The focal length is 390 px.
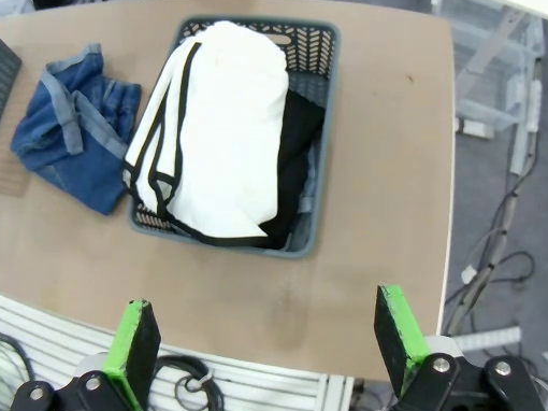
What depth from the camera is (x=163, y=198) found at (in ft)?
1.370

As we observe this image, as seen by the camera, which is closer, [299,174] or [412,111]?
[299,174]

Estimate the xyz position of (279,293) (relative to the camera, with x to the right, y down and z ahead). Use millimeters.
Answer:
(8, 121, 531)

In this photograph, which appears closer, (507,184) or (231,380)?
(231,380)

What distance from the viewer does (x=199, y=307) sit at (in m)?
0.538

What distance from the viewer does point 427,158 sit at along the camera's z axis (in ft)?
1.787

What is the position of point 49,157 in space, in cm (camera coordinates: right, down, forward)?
(-36.5, -7.7, 55.9)

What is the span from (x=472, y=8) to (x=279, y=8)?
1443mm

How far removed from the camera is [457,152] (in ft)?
4.799

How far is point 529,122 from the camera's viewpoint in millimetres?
1399

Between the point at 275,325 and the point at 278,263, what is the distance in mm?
88

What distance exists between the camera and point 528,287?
1.305 m

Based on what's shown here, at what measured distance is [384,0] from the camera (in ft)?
5.250

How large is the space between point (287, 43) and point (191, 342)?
0.447 meters

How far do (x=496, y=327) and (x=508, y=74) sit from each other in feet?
3.570

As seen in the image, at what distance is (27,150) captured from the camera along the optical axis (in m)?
0.560

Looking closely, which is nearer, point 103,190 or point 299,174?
point 299,174

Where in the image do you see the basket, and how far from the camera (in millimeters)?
(314, 204), 425 millimeters
